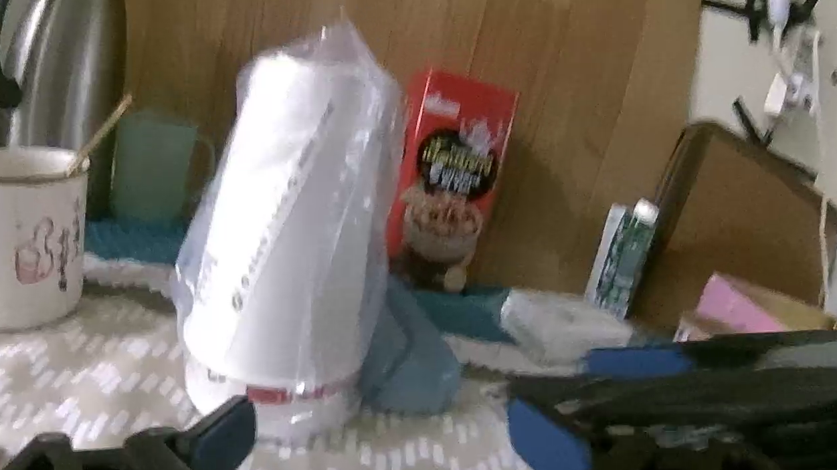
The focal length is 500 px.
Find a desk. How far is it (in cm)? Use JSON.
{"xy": [41, 362], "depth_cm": 18.9}
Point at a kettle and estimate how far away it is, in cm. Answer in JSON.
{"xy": [63, 49], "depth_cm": 31.2}
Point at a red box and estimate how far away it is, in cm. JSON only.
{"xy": [457, 176], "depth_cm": 39.6}
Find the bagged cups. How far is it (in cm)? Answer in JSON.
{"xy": [296, 243], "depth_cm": 17.4}
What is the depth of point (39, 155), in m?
0.240
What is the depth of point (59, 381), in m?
0.181
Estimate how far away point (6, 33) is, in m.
0.307
